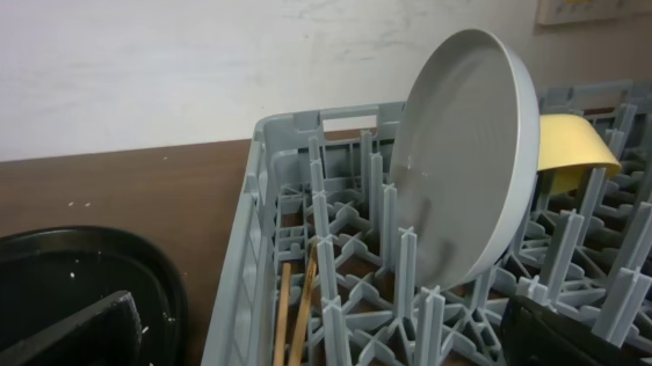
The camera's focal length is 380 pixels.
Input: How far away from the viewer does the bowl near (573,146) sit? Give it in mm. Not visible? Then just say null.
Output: 281 mm
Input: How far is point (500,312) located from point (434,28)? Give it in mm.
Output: 416 mm
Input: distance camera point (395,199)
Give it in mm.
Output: 287 mm
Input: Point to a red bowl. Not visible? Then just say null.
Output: null
